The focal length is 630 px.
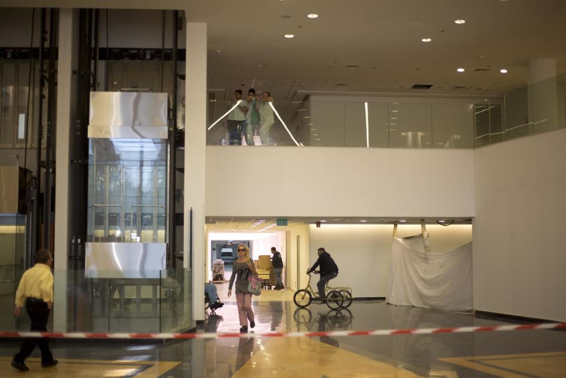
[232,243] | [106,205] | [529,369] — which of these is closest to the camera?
[529,369]

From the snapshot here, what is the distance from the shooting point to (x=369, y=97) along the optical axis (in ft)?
68.9

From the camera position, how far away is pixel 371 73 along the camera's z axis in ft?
60.4

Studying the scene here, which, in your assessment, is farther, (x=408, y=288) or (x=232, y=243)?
(x=232, y=243)

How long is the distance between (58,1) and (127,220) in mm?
4298

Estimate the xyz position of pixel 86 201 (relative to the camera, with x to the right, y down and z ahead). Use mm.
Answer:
(-3734, 230, 11953)

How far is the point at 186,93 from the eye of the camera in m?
13.0

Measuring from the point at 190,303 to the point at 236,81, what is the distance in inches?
395

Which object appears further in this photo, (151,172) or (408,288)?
(408,288)

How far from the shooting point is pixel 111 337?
893 centimetres

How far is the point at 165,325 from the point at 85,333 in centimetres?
136

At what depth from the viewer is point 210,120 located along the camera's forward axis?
14.6 metres

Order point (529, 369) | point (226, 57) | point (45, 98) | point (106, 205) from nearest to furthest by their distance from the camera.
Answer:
point (529, 369) → point (106, 205) → point (45, 98) → point (226, 57)

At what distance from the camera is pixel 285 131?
49.4 ft

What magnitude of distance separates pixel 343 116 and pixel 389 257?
6.27 m

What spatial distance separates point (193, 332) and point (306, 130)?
19.4 ft

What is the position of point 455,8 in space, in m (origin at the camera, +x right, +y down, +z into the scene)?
(3.46, -3.61, 12.62)

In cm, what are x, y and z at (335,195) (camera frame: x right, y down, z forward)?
(126, 16, 1519)

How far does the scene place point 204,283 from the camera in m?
13.0

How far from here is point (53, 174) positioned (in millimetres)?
12539

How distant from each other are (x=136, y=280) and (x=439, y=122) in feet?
29.6

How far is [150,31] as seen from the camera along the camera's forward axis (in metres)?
14.5

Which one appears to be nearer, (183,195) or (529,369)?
(529,369)
